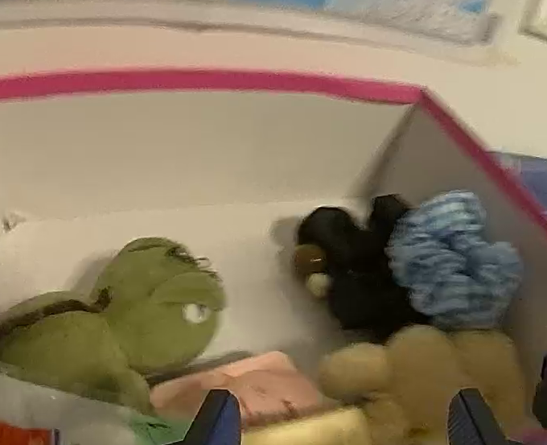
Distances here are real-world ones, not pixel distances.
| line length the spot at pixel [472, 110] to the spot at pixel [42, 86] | 33.8 cm |
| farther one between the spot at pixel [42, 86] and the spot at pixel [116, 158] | The spot at pixel [116, 158] |
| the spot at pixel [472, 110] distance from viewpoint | 40.0 cm |
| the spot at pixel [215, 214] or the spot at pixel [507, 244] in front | The spot at pixel [507, 244] |
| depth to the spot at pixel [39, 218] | 29.8 cm |
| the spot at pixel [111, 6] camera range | 26.3 cm |
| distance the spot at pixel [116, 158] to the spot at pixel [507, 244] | 23.5 cm |
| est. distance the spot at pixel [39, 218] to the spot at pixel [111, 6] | 13.9 cm |
